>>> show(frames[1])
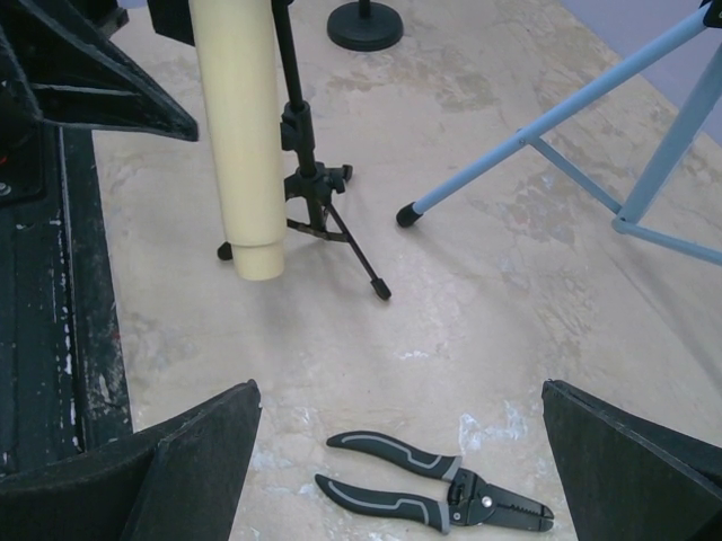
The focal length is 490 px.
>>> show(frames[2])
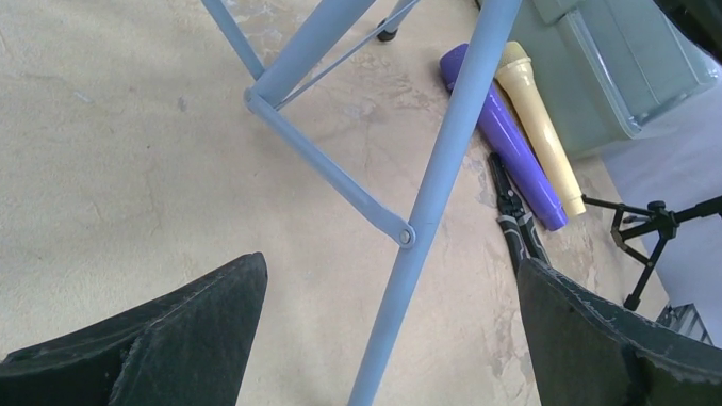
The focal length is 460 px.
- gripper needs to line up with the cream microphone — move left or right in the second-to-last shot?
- left
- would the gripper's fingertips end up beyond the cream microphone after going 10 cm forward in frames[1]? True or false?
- false
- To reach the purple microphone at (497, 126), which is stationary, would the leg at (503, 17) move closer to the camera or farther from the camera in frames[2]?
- farther
